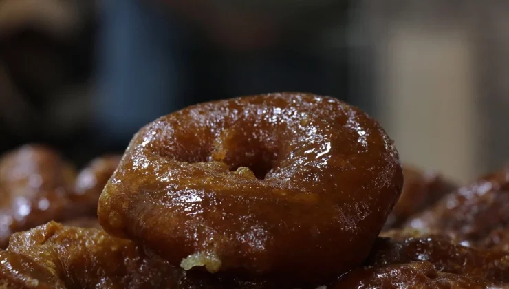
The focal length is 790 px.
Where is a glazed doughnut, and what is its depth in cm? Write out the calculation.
Position in the image: (256, 186)
Opposite edges: (102, 194), (401, 179)
Size in pixels = sqrt((401 - 102)**2 + (194 - 179)**2) = 299 px
Physical size ~ 7.7 cm
Depth = focal length * physical size / size in pixels = 790 * 7.7 / 299 = 20.3 cm
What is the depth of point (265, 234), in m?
0.192
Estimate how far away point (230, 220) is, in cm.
19.3
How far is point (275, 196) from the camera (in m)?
0.196
